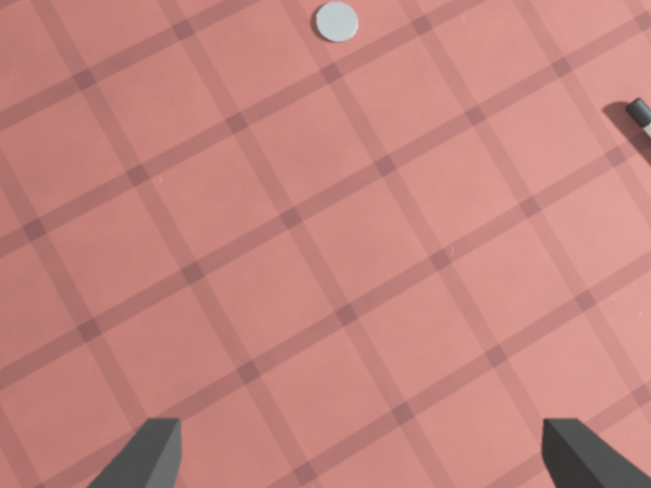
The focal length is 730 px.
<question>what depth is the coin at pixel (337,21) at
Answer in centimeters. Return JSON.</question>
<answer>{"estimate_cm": 38.6}</answer>
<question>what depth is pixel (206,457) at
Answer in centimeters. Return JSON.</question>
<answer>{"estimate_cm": 36.0}</answer>
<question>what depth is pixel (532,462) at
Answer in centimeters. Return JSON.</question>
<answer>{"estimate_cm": 37.7}</answer>
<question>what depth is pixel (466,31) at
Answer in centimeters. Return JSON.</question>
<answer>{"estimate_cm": 39.6}</answer>
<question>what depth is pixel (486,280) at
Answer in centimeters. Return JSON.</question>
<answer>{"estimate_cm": 38.4}</answer>
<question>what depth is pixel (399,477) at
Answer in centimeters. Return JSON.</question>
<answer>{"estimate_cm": 36.9}</answer>
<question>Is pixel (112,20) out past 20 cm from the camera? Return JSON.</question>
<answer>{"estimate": true}</answer>
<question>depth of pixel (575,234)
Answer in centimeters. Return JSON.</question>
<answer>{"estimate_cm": 39.1}</answer>
